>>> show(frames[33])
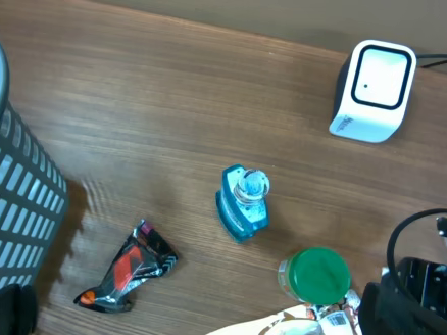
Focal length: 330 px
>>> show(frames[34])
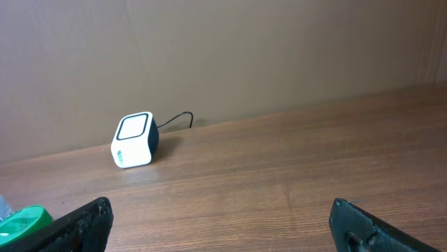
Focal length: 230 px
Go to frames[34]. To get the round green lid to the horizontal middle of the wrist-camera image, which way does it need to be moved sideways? Right.
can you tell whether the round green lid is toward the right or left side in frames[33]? Right.
